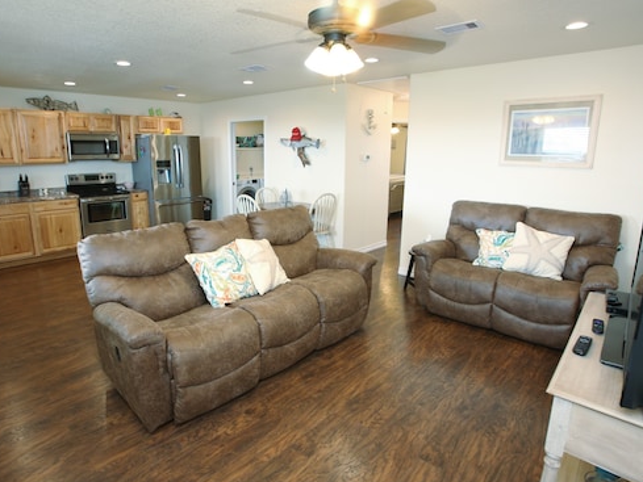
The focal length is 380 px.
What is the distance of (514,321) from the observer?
325 cm

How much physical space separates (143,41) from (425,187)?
3.27 metres

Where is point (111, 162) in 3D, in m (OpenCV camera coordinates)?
(-3.57, -1.34, 6.10)

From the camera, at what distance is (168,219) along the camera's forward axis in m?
6.26

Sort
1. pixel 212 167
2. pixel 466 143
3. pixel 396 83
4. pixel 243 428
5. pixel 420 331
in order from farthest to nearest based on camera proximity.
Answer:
pixel 212 167
pixel 396 83
pixel 466 143
pixel 420 331
pixel 243 428

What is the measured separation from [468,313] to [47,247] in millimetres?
5412

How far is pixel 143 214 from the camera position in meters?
6.12

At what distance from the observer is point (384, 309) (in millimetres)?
3854

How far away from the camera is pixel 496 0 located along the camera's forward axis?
7.21 ft

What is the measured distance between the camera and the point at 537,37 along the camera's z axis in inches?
116

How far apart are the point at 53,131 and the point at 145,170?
4.45 feet

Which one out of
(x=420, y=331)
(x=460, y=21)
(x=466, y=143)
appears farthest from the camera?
(x=466, y=143)

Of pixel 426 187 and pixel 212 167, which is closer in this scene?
pixel 426 187

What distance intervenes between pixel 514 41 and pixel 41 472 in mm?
4161

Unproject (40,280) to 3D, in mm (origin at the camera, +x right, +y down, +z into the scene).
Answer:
(-3454, 480, 4405)

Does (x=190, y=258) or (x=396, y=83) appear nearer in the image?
(x=190, y=258)

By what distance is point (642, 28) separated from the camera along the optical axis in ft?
9.03

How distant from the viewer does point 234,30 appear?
105 inches

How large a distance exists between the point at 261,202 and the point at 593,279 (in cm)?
421

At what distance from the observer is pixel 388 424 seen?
226 cm

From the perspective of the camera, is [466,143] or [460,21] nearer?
[460,21]

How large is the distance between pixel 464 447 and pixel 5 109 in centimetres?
628

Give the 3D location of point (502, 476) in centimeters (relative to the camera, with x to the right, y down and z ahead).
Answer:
(87, 114, 195)
